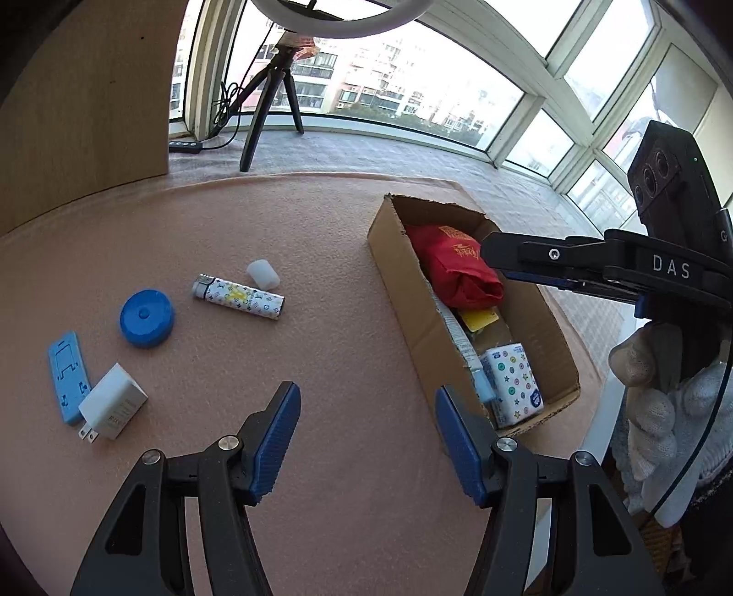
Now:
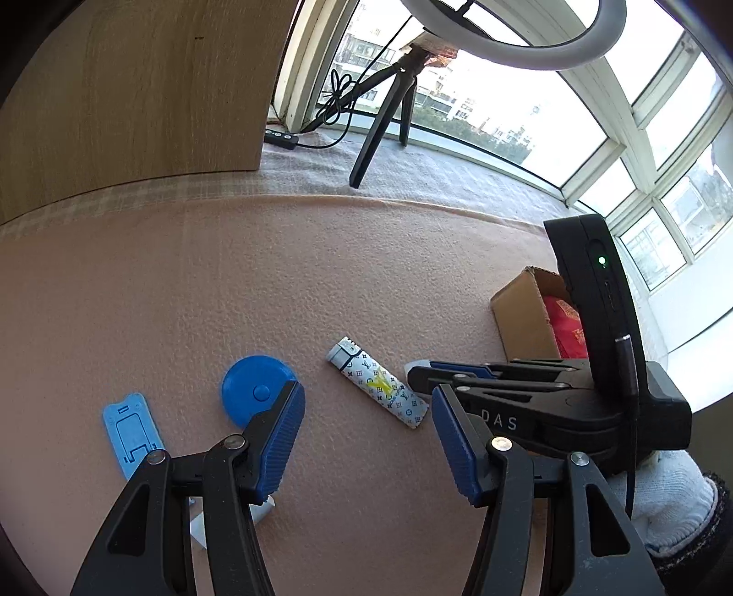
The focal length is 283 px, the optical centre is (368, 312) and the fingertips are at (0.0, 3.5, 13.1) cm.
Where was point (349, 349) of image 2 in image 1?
[205, 280]
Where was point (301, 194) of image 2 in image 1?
[195, 183]
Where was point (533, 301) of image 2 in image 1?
[391, 220]
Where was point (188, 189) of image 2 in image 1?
[115, 197]
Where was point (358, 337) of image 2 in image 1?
[225, 272]
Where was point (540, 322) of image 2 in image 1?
[398, 236]
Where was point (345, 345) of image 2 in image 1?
[202, 279]
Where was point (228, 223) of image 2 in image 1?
[140, 214]
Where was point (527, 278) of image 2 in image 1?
[386, 204]
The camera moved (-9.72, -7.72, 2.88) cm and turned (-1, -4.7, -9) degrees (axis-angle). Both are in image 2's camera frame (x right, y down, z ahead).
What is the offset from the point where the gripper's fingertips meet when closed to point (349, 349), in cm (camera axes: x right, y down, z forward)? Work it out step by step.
In image 1: (205, 280)
Lens distortion: too large to triangulate
Depth ≈ 19.4 cm
Right of the camera = (x - centre x) · depth / focal length = (349 - 368) · 19.4 / 283 = -1.3 cm
Down from the camera = (y - centre y) · depth / focal length = (349 - 312) · 19.4 / 283 = 2.5 cm
From the fingertips = (right, down, depth) - fingertips = (-1.3, 2.5, 19.4) - (0.0, 3.5, 13.1) = (-1.3, -1.0, 6.3) cm
Between the fingers? no
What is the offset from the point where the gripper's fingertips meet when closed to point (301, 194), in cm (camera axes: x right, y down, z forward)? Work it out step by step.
In image 1: (195, 183)
Lens distortion: too large to triangulate
Depth ≈ 26.1 cm
Right of the camera ≈ -6.7 cm
Down from the camera ≈ -11.9 cm
From the fingertips = (right, down, depth) - fingertips = (-6.7, -11.9, 26.1) - (0.0, 3.5, 13.1) = (-6.7, -15.4, 13.0) cm
Between the fingers? no
